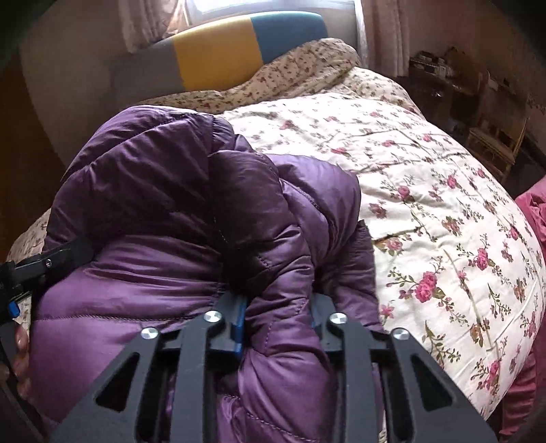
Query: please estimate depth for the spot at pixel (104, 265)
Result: around 0.094 metres
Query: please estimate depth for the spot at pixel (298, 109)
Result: around 0.364 metres
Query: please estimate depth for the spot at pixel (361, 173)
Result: around 0.227 metres
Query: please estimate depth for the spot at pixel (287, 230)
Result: around 0.101 metres
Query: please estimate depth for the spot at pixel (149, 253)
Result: around 0.104 metres
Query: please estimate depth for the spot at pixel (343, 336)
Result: around 0.067 metres
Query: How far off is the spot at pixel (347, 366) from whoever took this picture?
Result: around 0.052 metres
